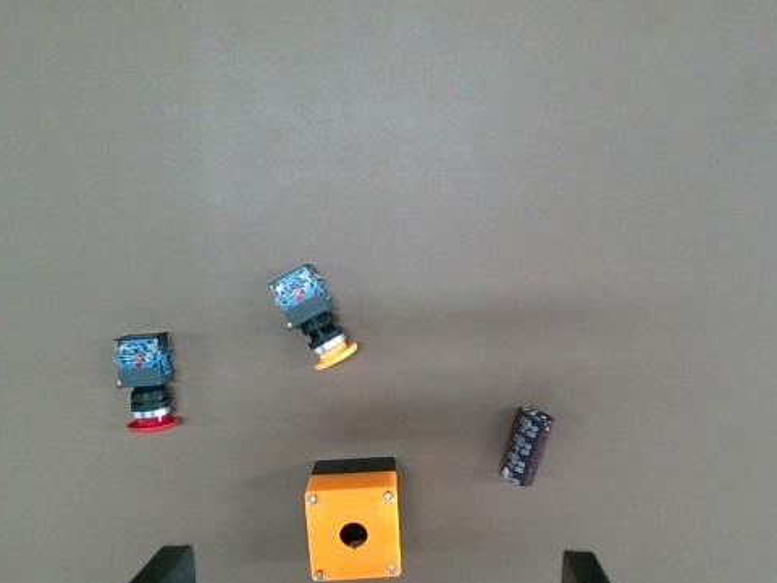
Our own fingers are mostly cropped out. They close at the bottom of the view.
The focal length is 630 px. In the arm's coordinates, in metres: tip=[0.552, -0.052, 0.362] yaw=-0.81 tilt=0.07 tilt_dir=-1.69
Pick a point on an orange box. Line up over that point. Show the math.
Orange box: at (351, 498)
Going straight down, the gripper lands at: (387, 335)
Gap right in the image ≈ -0.030 m
Gap up in the image ≈ -0.119 m
Image right, in the arm's axes = (cos(yaw), sin(yaw)) = (cos(-0.81), sin(-0.81)) = (0.689, -0.724)
Image up, in the arm's axes = (-sin(yaw), cos(yaw)) = (0.724, 0.689)
Move = gap right × image right + gap up × image up = -0.030 × (0.689, -0.724) + (-0.119) × (0.724, 0.689) = (-0.107, -0.060) m
Target = tip + move = (0.552, -0.052) + (-0.107, -0.060) = (0.445, -0.112) m
Distance to move = √((-0.107)² + (-0.060)²) = 0.123 m
Lined up already (within 0.02 m)? 0.123 ≥ 0.02, so no
